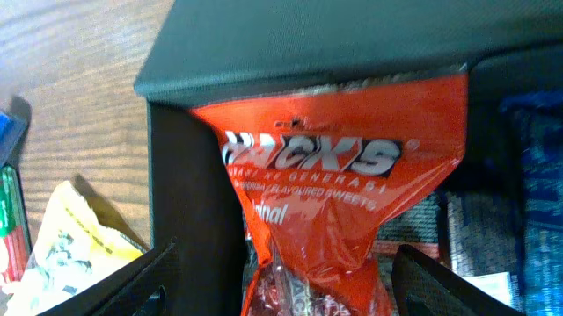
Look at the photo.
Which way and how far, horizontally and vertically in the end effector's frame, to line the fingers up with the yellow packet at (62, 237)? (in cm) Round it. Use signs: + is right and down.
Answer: [-18, 9]
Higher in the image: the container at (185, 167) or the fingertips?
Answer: the container at (185, 167)
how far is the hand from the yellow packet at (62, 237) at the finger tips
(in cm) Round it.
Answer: 23
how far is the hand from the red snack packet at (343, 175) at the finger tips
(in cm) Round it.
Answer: 4
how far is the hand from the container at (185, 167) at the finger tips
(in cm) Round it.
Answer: 7
